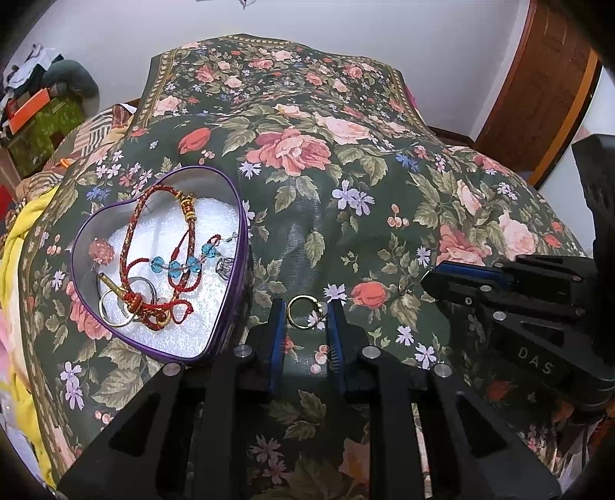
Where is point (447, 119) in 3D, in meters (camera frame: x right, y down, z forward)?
(1.208, -1.105, 1.561)

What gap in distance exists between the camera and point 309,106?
0.221 metres

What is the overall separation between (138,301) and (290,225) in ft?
0.304

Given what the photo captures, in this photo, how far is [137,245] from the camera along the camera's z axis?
99 mm

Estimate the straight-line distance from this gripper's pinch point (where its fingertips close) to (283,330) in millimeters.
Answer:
31

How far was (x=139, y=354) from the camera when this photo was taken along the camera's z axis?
91 mm

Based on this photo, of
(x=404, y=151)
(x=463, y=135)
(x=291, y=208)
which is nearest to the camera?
(x=291, y=208)

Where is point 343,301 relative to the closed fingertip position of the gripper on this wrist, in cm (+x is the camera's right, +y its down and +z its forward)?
(2.1, -0.4, 0.4)

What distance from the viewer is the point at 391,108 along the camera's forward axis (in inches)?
21.44

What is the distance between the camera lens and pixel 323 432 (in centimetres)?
8.6

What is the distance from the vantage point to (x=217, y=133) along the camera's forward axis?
16.0 centimetres

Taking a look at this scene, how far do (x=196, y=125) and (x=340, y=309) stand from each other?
18.5cm

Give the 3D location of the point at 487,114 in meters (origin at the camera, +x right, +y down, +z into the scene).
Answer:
(1.600, -1.188, 1.399)

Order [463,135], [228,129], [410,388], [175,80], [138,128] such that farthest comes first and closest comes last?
[463,135], [175,80], [138,128], [228,129], [410,388]

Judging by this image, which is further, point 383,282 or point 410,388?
point 383,282

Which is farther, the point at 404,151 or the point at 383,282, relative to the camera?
the point at 404,151

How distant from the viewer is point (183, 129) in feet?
0.554

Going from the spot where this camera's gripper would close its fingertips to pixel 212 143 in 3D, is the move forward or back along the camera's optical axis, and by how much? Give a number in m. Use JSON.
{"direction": "forward", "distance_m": 0.025}

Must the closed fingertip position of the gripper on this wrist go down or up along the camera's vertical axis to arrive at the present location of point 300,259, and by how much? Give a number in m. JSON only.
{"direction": "up", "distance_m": 0.028}

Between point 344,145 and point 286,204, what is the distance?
3.29 inches

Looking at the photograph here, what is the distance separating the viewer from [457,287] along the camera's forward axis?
0.399ft

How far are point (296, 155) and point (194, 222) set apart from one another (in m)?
0.085

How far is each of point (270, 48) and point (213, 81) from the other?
0.262m

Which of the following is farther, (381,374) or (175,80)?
(175,80)

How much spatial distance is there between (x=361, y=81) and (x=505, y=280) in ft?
2.121

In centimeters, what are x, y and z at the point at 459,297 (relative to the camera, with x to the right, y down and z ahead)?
(9.1, 3.0, 11.9)

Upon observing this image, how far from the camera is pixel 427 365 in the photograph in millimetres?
110
